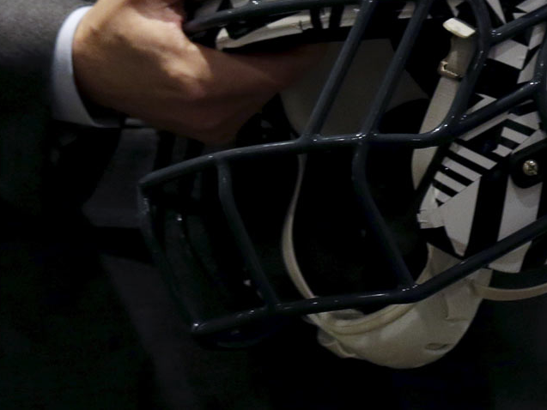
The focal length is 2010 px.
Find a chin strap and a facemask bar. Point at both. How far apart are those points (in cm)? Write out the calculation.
Chin strap: pixel (399, 322), depth ≈ 107.7 cm
Facemask bar: pixel (373, 115), depth ≈ 101.7 cm
Gap in the image plane ≈ 11.4 cm
Depth gap = 107.7 − 101.7 = 6.0 cm
Distance = √(gap in the image plane² + depth gap²) = √(11.4² + 6.0²) = 12.9 cm
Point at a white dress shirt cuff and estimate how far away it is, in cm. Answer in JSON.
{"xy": [66, 81], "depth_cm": 107.7}
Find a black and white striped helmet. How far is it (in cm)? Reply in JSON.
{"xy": [437, 77], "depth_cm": 107.9}
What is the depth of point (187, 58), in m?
1.049
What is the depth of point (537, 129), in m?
1.067
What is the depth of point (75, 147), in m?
1.121
